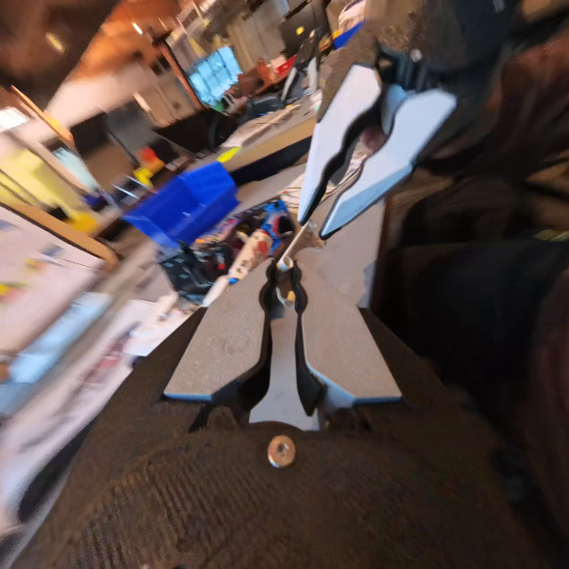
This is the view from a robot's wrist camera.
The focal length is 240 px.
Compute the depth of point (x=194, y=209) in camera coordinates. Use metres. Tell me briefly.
From where the picture was taken, point (x=194, y=209) is about 0.787 m away.
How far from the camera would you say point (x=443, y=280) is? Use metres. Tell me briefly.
Along the camera's viewing axis, point (x=443, y=280) is 0.283 m out.
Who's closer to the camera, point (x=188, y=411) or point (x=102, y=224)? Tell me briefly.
Between point (x=188, y=411) and point (x=102, y=224), the one closer to the camera is point (x=188, y=411).
